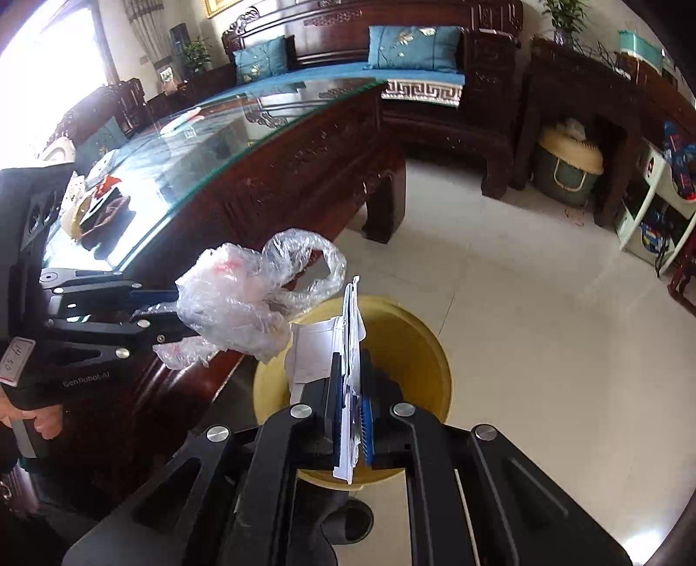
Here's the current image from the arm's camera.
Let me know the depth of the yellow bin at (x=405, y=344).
~44.3 centimeters

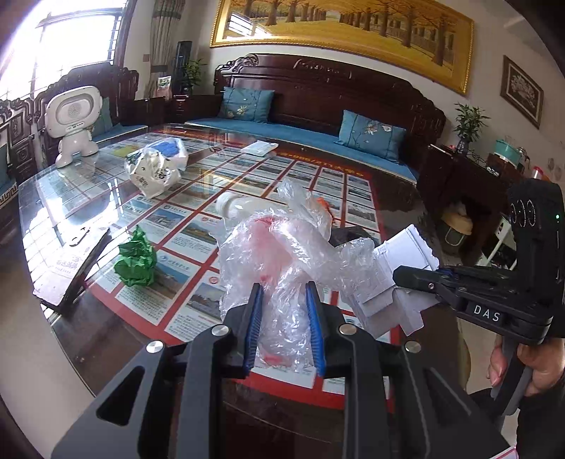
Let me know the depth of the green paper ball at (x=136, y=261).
~21.3 centimeters

